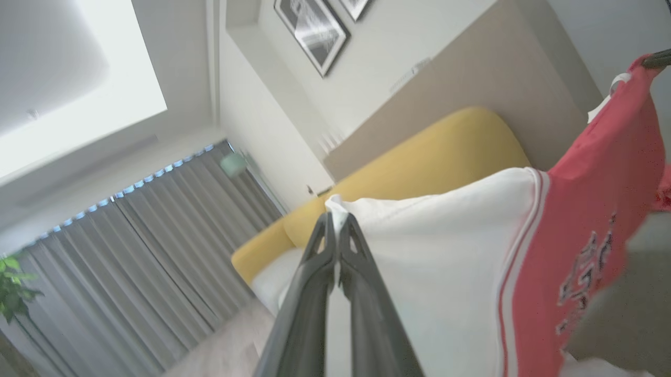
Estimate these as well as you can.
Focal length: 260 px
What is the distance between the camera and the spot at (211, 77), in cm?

roughly 259.6 cm

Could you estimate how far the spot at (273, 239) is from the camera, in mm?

roughly 2746 mm

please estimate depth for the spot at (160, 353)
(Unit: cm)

roughly 286.1 cm

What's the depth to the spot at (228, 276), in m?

roughly 3.306 m

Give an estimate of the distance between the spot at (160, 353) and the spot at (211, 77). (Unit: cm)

roughly 315.1 cm

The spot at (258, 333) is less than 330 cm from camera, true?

yes

